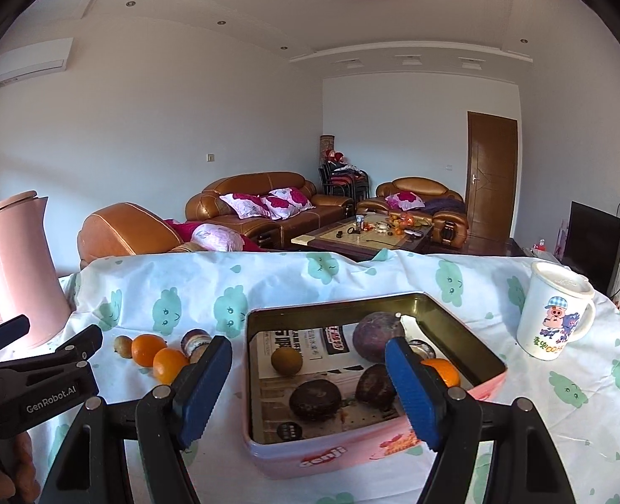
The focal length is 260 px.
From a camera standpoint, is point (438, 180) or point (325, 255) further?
point (438, 180)

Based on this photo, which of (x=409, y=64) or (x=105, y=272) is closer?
(x=105, y=272)

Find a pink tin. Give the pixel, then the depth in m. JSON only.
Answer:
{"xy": [317, 458], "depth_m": 0.115}

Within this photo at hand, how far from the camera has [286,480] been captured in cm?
11.8

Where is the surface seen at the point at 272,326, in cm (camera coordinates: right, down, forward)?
(-3.9, 7.7, 25.6)

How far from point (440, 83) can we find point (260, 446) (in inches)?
192.62

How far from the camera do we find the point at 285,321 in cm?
25.6

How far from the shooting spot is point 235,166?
299.9cm

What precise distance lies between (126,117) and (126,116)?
16mm

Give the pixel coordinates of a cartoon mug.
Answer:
[556,310]

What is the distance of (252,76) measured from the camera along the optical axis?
2.870m

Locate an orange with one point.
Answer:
(446, 371)

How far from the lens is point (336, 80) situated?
4113 millimetres

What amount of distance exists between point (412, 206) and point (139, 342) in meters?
3.526

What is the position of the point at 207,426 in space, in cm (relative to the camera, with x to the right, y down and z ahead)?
(-7.9, 13.3, 15.4)

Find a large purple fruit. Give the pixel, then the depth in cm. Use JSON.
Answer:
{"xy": [378, 330], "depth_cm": 21.6}

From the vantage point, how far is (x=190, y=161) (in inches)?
96.42

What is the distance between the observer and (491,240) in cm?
353.7

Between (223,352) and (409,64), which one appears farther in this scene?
(409,64)

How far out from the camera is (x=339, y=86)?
412.8cm

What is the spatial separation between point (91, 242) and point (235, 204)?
4.770ft

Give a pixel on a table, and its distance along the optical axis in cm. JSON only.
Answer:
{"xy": [388, 276], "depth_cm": 30.6}
